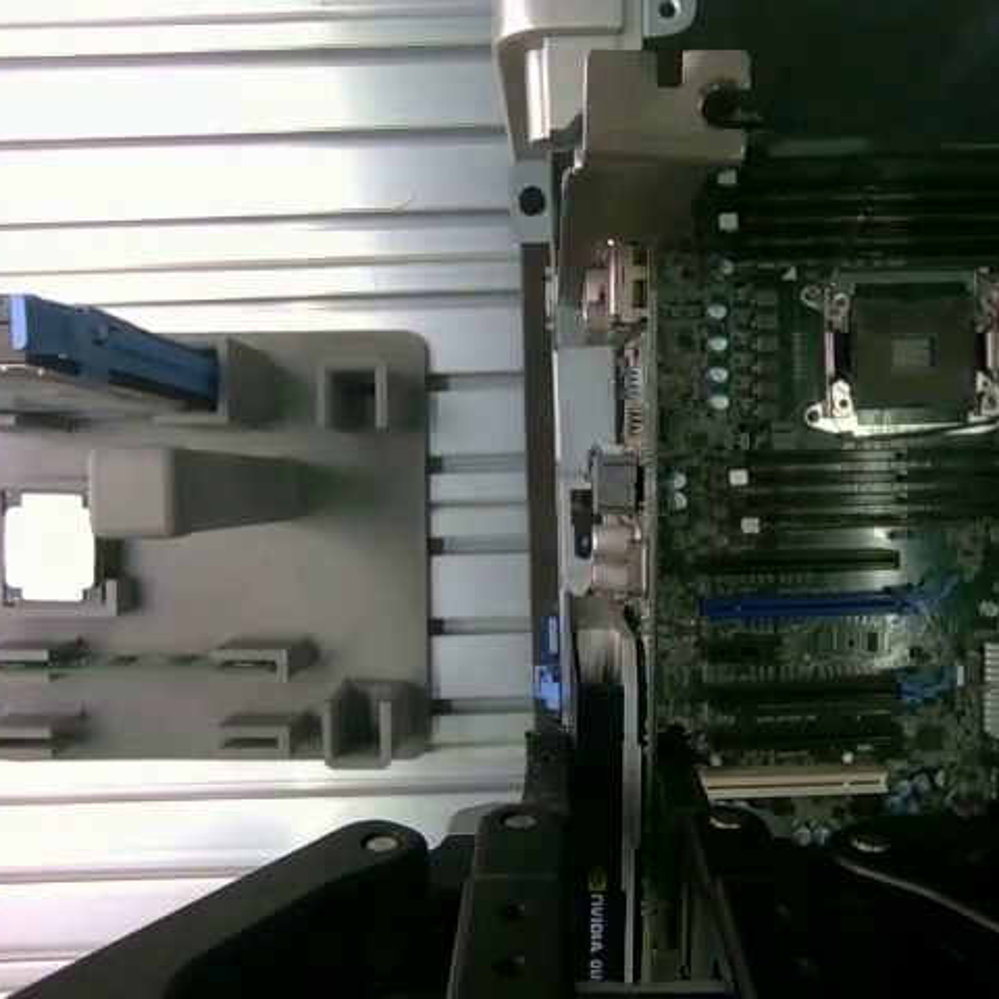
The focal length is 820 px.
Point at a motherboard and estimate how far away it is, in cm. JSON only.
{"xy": [918, 394], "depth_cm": 38.0}
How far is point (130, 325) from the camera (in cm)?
29.4
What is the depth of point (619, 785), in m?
0.14
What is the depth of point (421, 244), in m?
0.40
